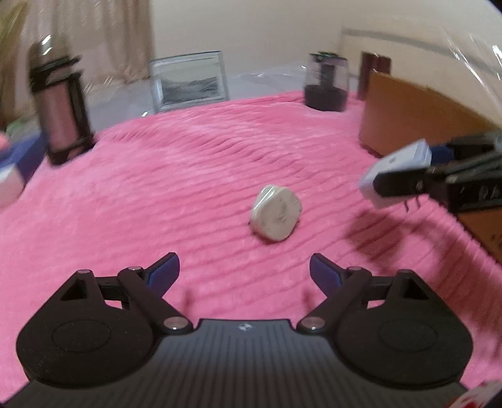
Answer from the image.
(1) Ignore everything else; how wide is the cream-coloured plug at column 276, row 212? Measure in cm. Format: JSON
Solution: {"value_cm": 5}
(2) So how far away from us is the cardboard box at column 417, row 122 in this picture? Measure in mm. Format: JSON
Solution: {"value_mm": 249}
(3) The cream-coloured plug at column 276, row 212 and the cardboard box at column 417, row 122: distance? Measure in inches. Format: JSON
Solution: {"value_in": 10}
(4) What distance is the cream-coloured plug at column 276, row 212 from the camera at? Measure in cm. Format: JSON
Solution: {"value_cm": 22}
